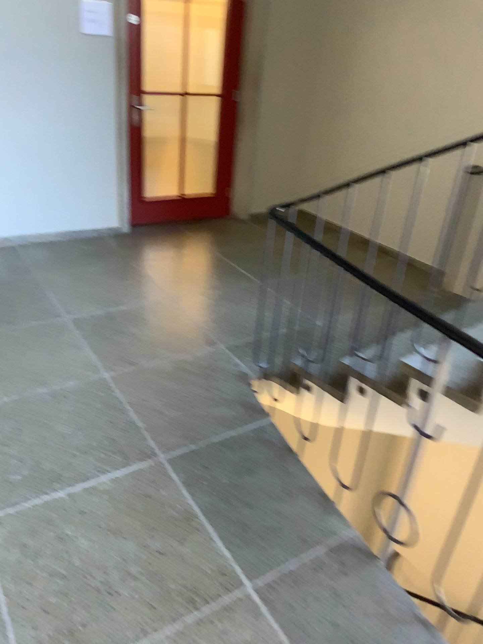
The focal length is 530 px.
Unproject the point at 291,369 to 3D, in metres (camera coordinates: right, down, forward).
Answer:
(0.26, 0.28, 2.70)

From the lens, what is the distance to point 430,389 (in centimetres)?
227

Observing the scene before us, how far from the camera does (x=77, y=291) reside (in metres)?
3.57

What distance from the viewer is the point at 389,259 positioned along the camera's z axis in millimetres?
4629

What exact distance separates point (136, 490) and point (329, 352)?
4.69ft

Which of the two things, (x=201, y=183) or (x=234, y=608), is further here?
(x=201, y=183)

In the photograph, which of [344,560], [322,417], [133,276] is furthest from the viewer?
[133,276]

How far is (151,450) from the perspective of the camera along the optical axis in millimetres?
2268

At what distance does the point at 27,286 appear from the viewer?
357cm

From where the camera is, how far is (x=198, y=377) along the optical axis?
2795 millimetres

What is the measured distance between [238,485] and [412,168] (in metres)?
3.25

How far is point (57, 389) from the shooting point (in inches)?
102

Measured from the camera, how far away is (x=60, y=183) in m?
4.14

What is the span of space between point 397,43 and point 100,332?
329cm

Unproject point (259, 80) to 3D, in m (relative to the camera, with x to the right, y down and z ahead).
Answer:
(0.16, -2.04, 4.65)

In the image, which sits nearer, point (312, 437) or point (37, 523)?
point (37, 523)

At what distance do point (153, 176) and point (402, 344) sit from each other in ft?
9.42

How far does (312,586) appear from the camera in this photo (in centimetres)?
175

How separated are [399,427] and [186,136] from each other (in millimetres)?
3399

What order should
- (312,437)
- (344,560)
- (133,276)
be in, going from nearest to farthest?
1. (344,560)
2. (312,437)
3. (133,276)

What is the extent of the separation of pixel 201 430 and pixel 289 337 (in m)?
0.99

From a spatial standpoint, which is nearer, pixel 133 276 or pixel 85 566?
pixel 85 566

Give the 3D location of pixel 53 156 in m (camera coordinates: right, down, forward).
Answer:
(-1.41, -1.19, 4.01)
